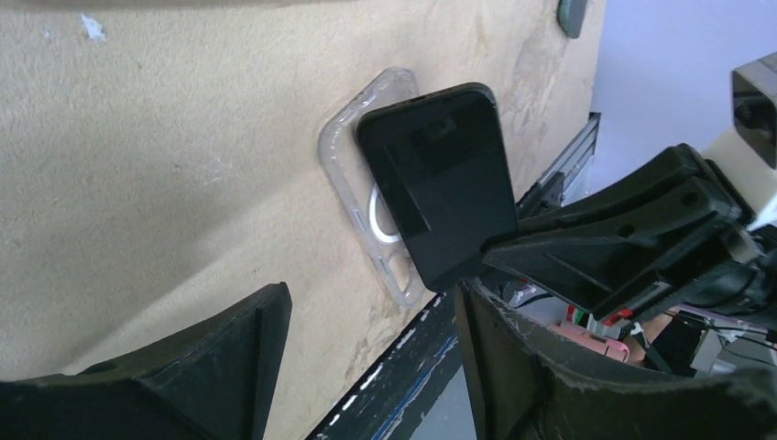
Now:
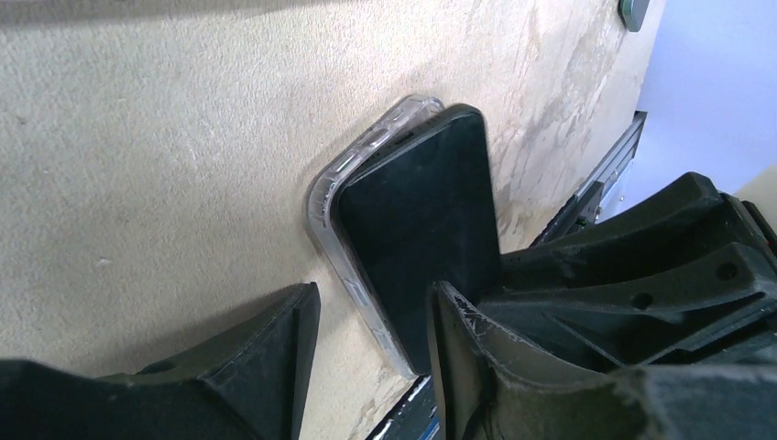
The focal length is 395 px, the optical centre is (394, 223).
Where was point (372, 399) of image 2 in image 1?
[365, 338]
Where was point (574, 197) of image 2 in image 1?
[538, 184]
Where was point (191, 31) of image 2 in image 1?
[234, 16]
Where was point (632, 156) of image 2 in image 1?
[592, 153]
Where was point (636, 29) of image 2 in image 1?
[576, 36]
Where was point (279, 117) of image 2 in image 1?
[288, 81]
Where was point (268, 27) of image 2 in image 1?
[281, 17]
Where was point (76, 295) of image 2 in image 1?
[160, 189]
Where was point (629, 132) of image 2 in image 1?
[585, 130]
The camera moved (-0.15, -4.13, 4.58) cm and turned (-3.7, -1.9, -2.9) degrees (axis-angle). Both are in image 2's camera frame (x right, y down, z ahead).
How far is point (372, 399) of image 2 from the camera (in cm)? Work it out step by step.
Match in image 1: (365, 338)
Lens distortion: small
Without the rotation = (365, 338) rotated by (3.7, 1.9, 2.9) degrees = (373, 309)
Shift in y = 309 - 399 = -90 px
Pixels from centre = 309 - 223 = 86 px
Depth = (focal length * move down - pixels from centre * move ahead) / shift = (395 * (-4.13) - 86 * 4.58) / (-90) = (-1631.35 - 393.88) / (-90) = -2025.23 / (-90) = 22.5 cm
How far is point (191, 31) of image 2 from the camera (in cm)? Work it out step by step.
Match in image 1: (234, 16)
Lens distortion: small
Without the rotation = (234, 16) rotated by (3.7, 1.9, 2.9) degrees = (255, -23)
Shift in x = 255 - 191 = 64 px
Pixels from centre = 255 - 394 = -139 px
Depth = (focal length * move right - pixels from centre * move ahead) / shift = (395 * (-0.15) - (-139) * 4.58) / 64 = (-59.25 - (-636.62)) / 64 = 577.37 / 64 = 9.0 cm
